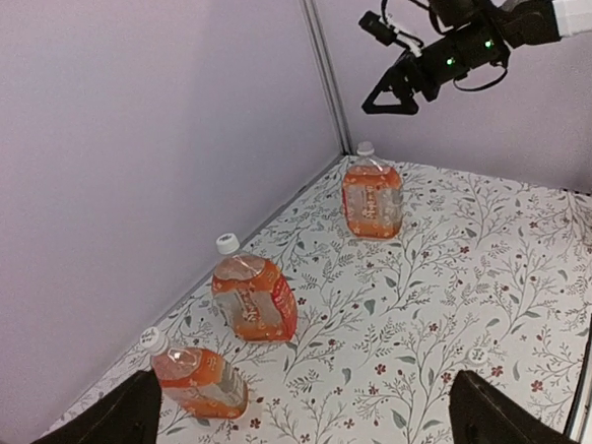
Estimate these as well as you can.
From where this photo was taken, how far away is point x=294, y=353? Report lengths in centimetres.
52.5 cm

How far away from the viewer does point x=365, y=420 sit? Report lengths in centimetres.
40.3 cm

Point x=58, y=226 and point x=365, y=420: distance? Report lengths in centimetres.
56.9 cm

Give the depth of point x=417, y=222 relative to the camera. Report lengths in centimetres.
68.8 cm

What's nearer the camera in this picture, point x=51, y=55 or point x=58, y=226?
point x=51, y=55

